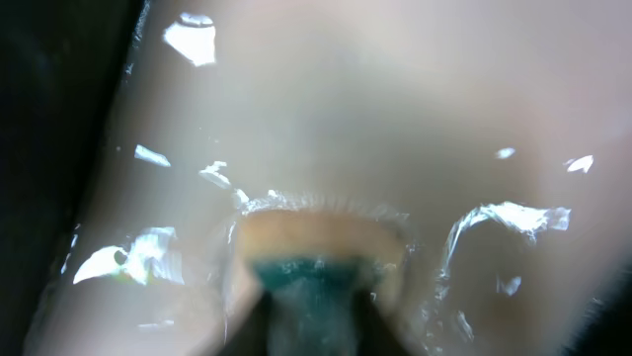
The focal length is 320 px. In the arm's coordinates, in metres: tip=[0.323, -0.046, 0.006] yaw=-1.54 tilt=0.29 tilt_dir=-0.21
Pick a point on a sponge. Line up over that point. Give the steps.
Sponge: at (315, 272)
Spot straight below the gripper: (313, 292)
Error right in the image ≈ 0.001 m
Error up in the image ≈ 0.005 m
Image right, in the arm's axes = (cos(yaw), sin(yaw)) = (cos(-1.54), sin(-1.54)) = (0.031, -1.000)
Image up, in the arm's axes = (-sin(yaw), cos(yaw)) = (1.000, 0.031)
Move = error right * image right + error up * image up = 0.001 * (0.031, -1.000) + 0.005 * (1.000, 0.031) = (0.005, -0.001) m
Goal = tip + move = (0.323, -0.046) + (0.005, -0.001) = (0.328, -0.047) m
Length of the move = sqrt(0.005^2 + (-0.001)^2) = 0.005 m
Lined up to begin with (within 0.02 m)? 0.005 < 0.02, so yes
